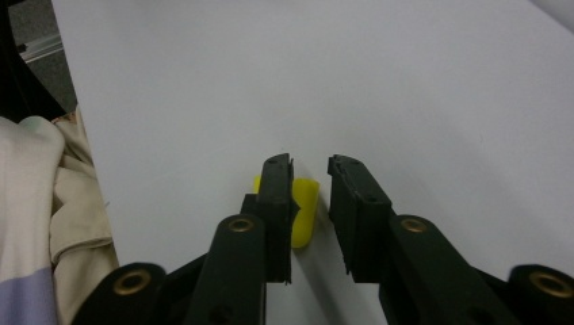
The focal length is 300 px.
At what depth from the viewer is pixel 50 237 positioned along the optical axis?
137 mm

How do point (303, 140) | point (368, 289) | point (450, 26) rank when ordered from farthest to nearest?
point (450, 26) → point (303, 140) → point (368, 289)

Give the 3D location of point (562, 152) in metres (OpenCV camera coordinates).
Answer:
(0.114, -0.004, 0.120)

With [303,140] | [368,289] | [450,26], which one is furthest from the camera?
[450,26]

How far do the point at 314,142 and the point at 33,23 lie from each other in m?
1.63

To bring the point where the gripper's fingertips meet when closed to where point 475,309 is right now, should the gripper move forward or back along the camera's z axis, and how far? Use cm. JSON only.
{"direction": "back", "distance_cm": 6.8}

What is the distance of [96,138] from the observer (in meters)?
0.14

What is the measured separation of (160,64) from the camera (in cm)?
15.8

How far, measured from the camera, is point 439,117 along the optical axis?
5.17 inches

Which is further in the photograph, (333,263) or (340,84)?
(340,84)

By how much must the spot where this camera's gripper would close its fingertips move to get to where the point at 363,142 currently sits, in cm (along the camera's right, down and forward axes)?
(2.5, -1.5, 1.7)

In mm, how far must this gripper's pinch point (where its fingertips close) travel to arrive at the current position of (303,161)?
17

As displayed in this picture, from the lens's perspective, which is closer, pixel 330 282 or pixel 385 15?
pixel 330 282

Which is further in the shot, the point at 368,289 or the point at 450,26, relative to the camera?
the point at 450,26

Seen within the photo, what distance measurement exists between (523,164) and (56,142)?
0.24 m

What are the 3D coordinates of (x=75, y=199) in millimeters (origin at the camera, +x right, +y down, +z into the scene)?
(-105, 19, 146)

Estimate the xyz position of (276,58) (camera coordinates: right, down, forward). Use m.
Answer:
(-0.005, -0.053, 0.153)

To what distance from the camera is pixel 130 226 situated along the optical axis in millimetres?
122

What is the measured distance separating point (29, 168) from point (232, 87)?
0.12 meters

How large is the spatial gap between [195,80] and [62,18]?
0.10 m

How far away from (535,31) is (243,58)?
0.486 ft

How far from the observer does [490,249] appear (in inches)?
4.23

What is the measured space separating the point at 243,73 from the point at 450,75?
10.1 centimetres

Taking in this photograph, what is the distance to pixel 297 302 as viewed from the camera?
0.10m

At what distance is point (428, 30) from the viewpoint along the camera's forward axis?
0.500 feet

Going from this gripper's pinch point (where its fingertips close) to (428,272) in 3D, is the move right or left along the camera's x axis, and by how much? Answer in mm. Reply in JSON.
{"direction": "right", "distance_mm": 16}

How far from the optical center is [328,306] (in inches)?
4.10
